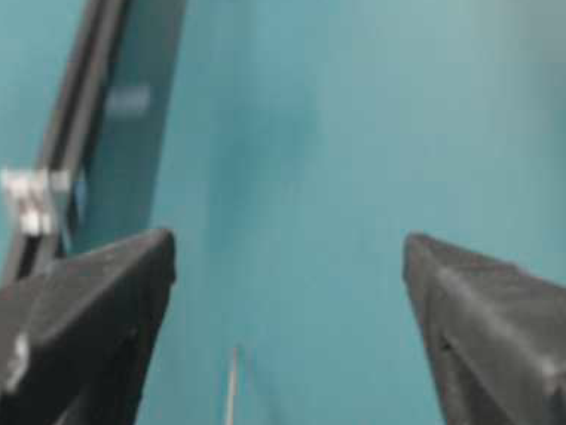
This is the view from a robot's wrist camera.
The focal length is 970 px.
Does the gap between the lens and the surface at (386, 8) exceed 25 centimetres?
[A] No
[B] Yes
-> [B] Yes
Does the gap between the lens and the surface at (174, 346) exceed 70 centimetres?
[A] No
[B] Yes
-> [A] No
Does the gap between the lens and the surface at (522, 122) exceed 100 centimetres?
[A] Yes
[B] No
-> [B] No
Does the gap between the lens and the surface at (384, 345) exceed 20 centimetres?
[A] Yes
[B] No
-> [A] Yes
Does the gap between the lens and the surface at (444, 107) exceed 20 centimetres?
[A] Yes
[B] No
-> [A] Yes
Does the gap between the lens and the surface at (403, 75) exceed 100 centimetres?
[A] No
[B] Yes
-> [A] No
